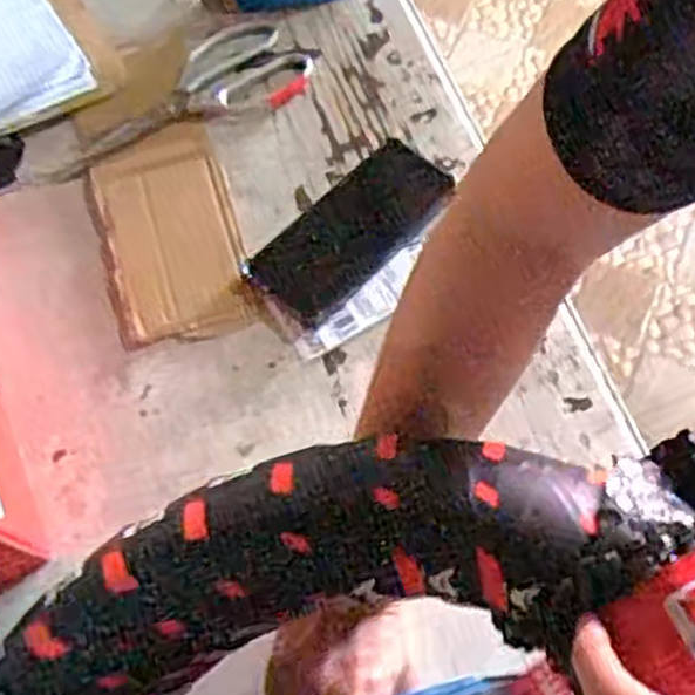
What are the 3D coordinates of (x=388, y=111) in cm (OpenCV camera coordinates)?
(3.6, -19.6, 73.9)

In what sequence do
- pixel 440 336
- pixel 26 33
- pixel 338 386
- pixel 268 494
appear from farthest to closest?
pixel 26 33 > pixel 338 386 > pixel 440 336 > pixel 268 494

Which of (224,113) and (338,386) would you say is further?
(224,113)

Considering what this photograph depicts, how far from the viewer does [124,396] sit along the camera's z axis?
2.198 ft

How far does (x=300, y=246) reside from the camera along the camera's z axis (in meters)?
0.689

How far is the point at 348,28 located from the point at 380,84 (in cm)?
7.7

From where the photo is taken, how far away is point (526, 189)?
0.404m

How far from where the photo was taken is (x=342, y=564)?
39.0cm

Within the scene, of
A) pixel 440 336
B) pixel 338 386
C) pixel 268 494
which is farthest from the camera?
pixel 338 386

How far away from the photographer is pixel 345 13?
0.810 metres

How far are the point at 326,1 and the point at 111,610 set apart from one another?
0.591m

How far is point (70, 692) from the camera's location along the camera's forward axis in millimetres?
418

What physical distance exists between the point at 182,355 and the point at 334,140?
0.696 feet

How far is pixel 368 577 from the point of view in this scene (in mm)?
388

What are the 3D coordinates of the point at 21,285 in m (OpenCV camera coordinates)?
(-0.234, -0.048, 0.722)

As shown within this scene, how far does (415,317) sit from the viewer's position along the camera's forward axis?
0.447 m

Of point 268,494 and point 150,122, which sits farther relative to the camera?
point 150,122

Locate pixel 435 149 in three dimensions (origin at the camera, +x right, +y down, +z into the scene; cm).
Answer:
(7.2, -16.0, 71.4)

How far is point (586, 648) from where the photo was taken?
313 millimetres

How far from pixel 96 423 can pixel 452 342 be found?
1.038ft

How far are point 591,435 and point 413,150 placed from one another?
27.7 cm

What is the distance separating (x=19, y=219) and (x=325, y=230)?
241 mm
